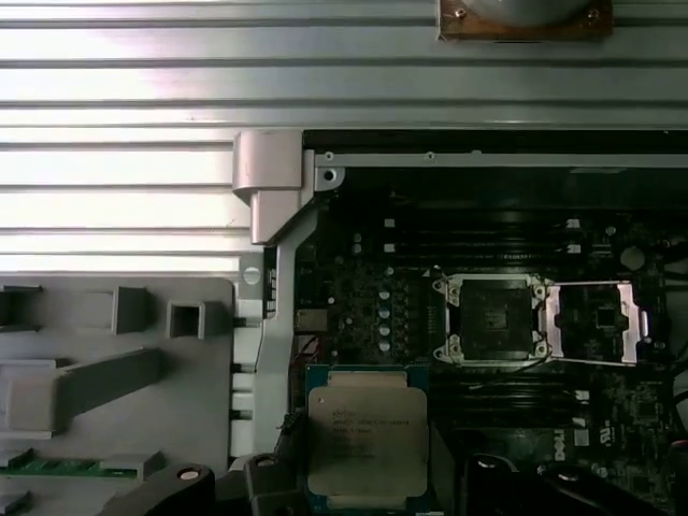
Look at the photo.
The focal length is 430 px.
> Which of these is closer to the viewer: the grey plastic fixture block at pixel <109, 376> or the cpu at pixel <366, 441>?
a. the grey plastic fixture block
b. the cpu
b
> Pixel <565, 493> — depth?
a. 9.9 centimeters
b. 4.8 centimeters
a
> Does the gap between the lens and the motherboard socket at pixel <489, 318> exceed 80 centimeters?
a. No
b. Yes
a
> Would pixel <505, 306> be more than 20 centimeters from the camera in this shot?
a. Yes
b. No
a
> How much more distant than pixel <398, 423> is pixel <663, 264>?
a. 43.1 centimeters
b. 20.3 centimeters
b
> Please report the distance between the lens and pixel <137, 139>.
a. 69.9 centimeters
b. 39.2 centimeters
b
> Say the depth of pixel <227, 337>.
a. 37.0 centimeters
b. 19.3 centimeters
c. 10.1 centimeters
a
